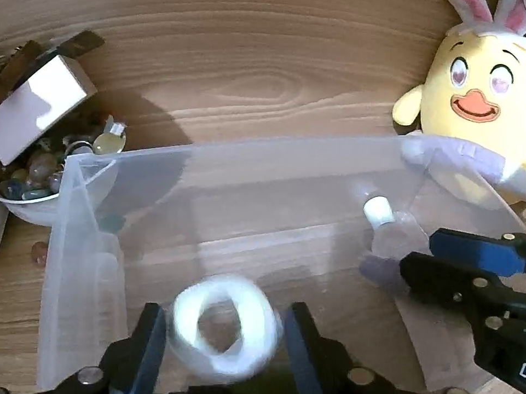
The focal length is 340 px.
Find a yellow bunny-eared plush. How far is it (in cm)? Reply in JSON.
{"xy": [492, 89], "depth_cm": 19.5}
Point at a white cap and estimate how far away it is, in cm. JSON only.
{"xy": [377, 208], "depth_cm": 22.7}
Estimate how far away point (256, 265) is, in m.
0.217
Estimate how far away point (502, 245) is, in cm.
12.7
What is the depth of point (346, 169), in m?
0.211
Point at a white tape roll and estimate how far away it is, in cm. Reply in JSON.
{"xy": [255, 346], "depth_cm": 10.3}
